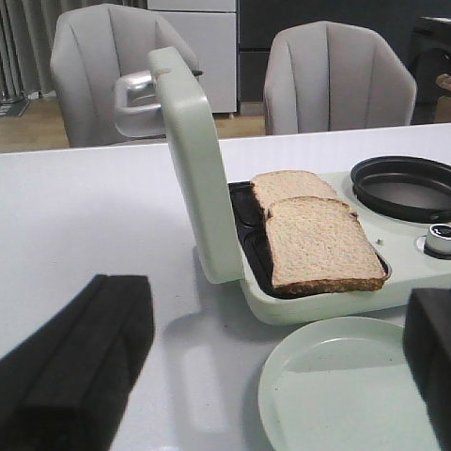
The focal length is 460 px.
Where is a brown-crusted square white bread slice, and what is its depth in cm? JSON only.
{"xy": [321, 249], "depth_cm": 46.1}
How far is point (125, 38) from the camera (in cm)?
158.8
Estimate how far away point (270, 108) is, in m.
1.32
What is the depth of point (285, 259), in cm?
44.4
